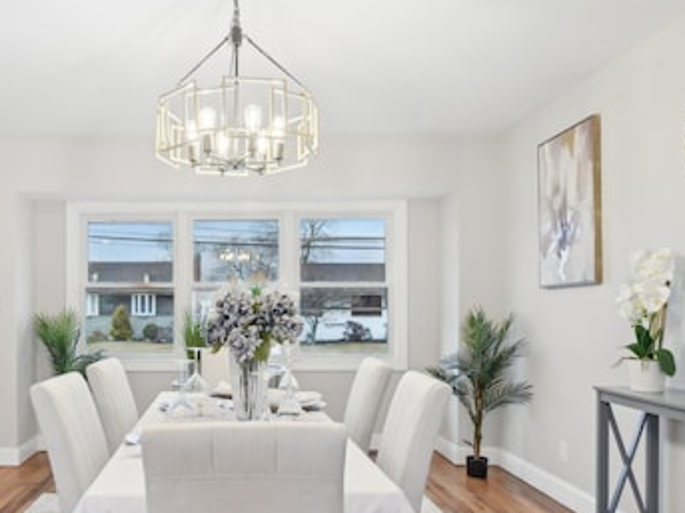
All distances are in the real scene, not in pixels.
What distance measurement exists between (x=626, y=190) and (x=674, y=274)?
0.61 m

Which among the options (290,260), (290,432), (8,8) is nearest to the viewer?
(290,432)

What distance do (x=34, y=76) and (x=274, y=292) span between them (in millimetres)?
2276

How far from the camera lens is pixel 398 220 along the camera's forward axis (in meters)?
6.02

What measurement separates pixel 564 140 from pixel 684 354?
1626 millimetres

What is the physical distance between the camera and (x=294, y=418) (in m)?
2.77

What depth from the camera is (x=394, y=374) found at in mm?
5827

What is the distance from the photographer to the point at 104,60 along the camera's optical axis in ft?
11.9

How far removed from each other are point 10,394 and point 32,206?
1.56 meters

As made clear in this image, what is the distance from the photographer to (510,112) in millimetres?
4965

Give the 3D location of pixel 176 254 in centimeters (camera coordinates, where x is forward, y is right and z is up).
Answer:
(577, -139, 2)

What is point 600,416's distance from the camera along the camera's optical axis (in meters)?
3.48

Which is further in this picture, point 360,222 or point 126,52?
point 360,222

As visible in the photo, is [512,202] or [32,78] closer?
[32,78]

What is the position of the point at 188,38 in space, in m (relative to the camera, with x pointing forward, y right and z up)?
(3.38, -0.75, 1.04)

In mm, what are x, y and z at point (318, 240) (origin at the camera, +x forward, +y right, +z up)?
(5983, -220, 130)

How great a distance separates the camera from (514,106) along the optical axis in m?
4.83

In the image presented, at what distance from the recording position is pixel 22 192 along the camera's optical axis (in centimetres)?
507

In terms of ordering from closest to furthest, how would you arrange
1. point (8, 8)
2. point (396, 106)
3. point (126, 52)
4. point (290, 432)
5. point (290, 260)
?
point (290, 432), point (8, 8), point (126, 52), point (396, 106), point (290, 260)

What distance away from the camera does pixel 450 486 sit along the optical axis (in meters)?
4.71

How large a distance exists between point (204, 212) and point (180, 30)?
2659 millimetres

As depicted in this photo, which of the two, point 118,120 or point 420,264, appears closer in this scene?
point 118,120

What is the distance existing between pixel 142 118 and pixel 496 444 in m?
3.50
